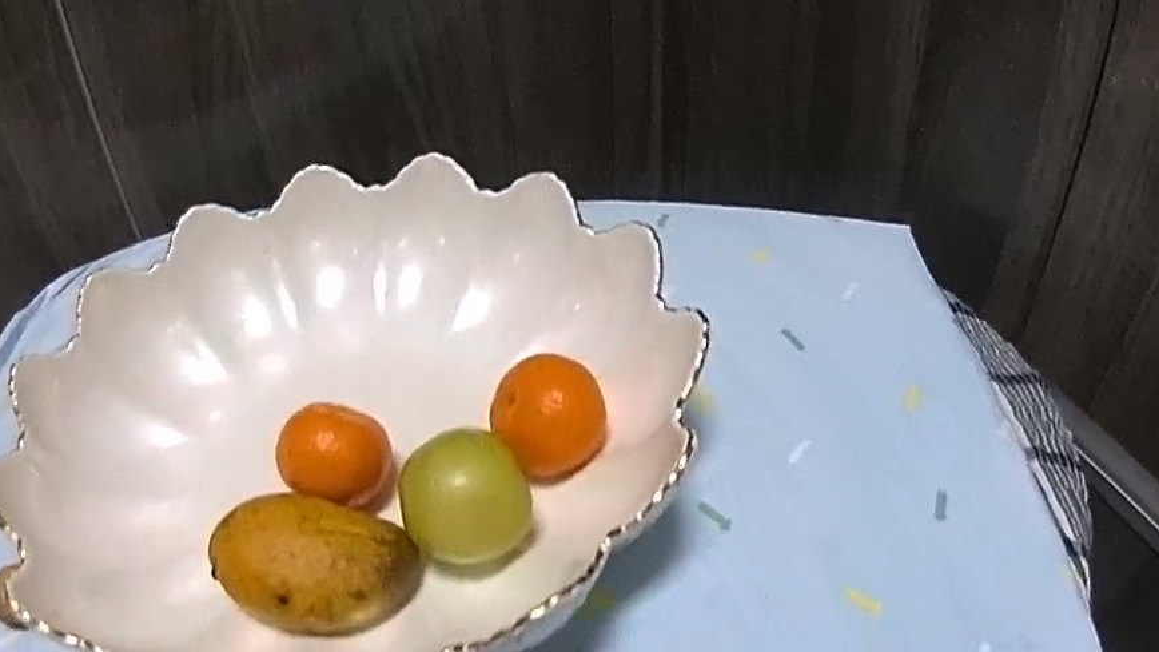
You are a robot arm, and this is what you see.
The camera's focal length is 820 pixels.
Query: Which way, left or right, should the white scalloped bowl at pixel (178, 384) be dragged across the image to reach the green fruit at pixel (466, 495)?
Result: right
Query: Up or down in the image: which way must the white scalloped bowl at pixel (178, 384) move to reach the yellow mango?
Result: down
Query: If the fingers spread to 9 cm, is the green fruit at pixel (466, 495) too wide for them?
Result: Nope.
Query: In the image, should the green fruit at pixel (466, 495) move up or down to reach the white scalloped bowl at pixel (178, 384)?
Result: up
